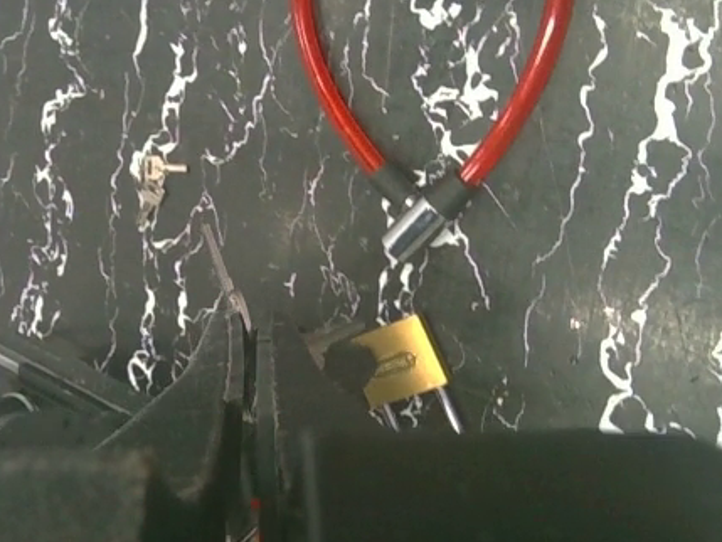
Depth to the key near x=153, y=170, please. around 21.1 in
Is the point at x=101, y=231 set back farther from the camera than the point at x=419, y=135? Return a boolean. true
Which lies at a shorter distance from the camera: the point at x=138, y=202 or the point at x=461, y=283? the point at x=461, y=283
